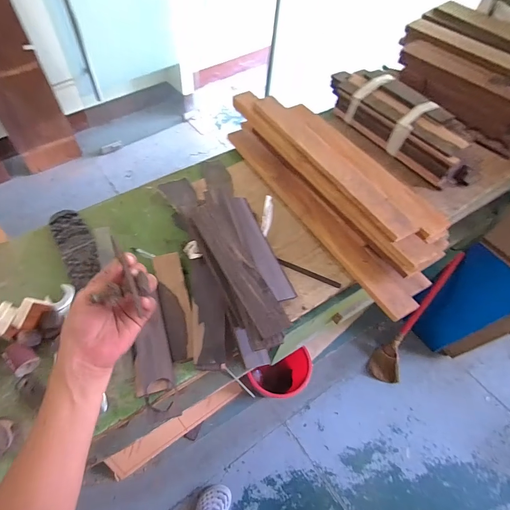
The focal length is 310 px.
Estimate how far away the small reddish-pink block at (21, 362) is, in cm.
51.2
